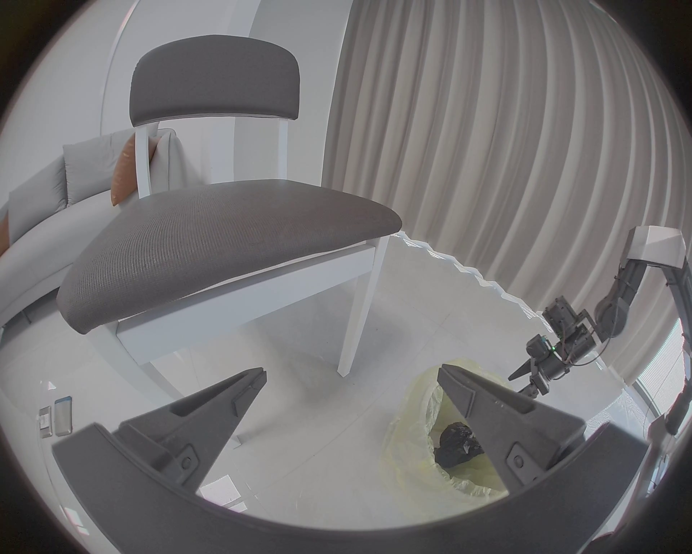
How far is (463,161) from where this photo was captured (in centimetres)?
97.4

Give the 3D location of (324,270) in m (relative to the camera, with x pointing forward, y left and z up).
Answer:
(0.237, 0.028, 0.010)

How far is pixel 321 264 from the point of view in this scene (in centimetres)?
22.8

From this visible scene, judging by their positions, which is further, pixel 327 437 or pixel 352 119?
pixel 352 119

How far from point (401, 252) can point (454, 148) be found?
33.34 inches

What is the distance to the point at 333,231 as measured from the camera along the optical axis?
0.198 meters

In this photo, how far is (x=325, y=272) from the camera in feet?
0.791

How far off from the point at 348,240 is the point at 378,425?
46.1cm

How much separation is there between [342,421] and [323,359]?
190 mm

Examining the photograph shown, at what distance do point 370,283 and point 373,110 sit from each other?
1.744 meters

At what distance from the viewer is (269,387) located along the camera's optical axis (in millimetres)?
439

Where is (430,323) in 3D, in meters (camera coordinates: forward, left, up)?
(0.735, -0.354, -0.191)

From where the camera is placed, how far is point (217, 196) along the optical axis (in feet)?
0.808

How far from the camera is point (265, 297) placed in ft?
0.633

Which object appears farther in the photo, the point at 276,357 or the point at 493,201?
the point at 493,201

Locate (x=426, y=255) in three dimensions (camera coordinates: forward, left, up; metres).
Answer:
(1.324, -0.600, 0.169)

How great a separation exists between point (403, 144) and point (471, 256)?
3.308 ft

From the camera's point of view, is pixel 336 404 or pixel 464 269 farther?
pixel 464 269

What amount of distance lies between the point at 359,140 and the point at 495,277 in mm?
1636

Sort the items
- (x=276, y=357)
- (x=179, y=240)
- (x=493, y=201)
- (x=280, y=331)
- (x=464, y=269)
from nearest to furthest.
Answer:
(x=179, y=240) → (x=276, y=357) → (x=280, y=331) → (x=493, y=201) → (x=464, y=269)

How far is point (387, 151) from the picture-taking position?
1348mm

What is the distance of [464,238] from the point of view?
1204 millimetres

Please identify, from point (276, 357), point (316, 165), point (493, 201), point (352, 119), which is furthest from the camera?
point (316, 165)
